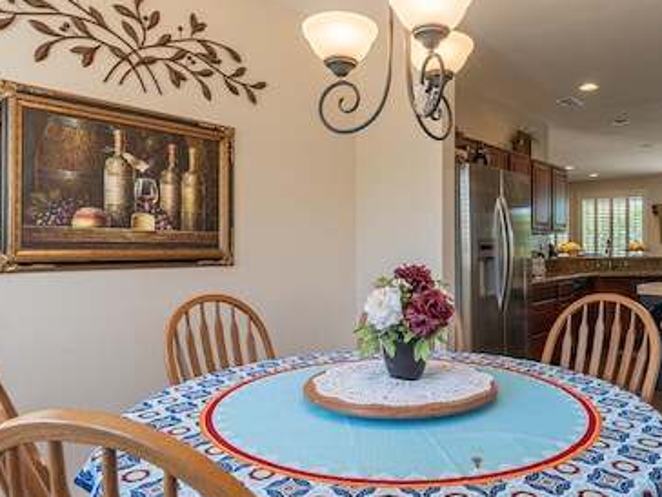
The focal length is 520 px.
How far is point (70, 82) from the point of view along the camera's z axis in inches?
94.4

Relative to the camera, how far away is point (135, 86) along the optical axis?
2587 mm

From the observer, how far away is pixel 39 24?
2.33m

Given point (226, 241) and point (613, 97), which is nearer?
point (226, 241)

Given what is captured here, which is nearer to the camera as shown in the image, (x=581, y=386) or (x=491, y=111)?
(x=581, y=386)

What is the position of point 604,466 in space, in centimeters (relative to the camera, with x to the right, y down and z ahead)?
(54, 43, 94)

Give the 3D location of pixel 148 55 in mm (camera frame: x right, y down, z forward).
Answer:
(-834, -915, 2632)

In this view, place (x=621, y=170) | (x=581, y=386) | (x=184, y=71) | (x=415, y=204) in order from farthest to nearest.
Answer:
(x=621, y=170) → (x=415, y=204) → (x=184, y=71) → (x=581, y=386)

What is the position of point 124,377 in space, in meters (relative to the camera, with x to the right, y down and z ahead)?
(-0.90, 0.58, 2.58)

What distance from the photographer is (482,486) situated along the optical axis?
90 cm

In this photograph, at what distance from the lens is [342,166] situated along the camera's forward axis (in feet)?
11.5

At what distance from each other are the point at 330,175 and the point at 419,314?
216 centimetres

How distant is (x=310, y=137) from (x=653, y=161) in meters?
7.05

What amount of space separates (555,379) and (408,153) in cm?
207

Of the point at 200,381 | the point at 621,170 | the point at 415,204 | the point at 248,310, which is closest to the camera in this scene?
the point at 200,381

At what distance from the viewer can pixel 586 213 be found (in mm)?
10402

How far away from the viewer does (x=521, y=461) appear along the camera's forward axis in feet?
3.21

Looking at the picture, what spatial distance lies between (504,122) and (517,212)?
4.75 feet

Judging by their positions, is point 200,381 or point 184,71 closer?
point 200,381

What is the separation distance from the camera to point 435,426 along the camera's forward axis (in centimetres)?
119

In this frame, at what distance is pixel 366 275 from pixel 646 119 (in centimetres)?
397

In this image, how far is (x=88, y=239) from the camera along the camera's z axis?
244cm

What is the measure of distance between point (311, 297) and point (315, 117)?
1.13 m
